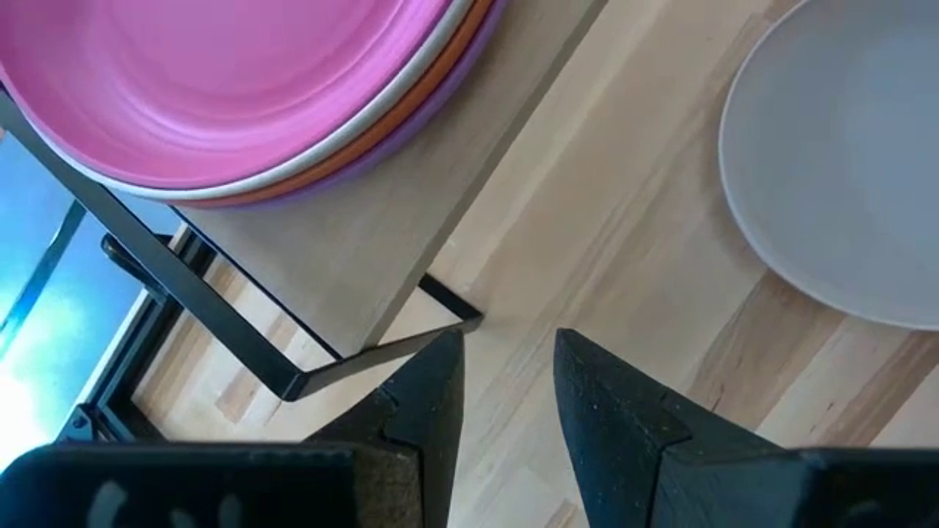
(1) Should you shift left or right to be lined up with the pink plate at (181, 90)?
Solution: left
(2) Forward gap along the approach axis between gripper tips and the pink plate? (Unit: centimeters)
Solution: 6.6 centimetres
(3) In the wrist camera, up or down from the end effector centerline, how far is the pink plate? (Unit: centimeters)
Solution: up: 5.8 centimetres
